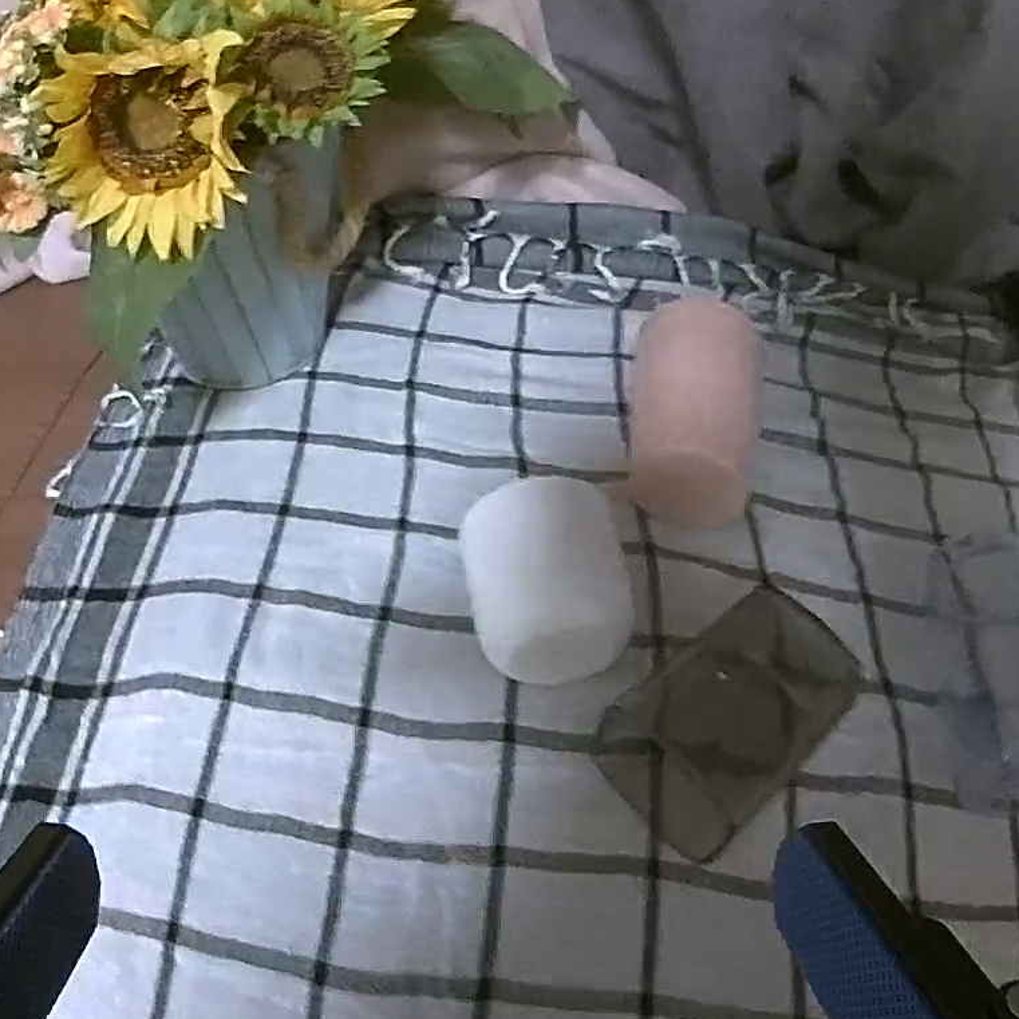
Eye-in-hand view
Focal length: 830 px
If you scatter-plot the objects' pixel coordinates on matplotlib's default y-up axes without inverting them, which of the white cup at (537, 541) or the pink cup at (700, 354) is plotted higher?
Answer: The white cup.
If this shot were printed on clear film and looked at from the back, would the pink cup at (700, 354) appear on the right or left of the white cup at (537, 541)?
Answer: Left.
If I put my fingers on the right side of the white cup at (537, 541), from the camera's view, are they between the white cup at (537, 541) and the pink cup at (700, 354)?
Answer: Yes.
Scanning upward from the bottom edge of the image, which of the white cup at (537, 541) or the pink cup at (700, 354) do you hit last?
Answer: The pink cup.
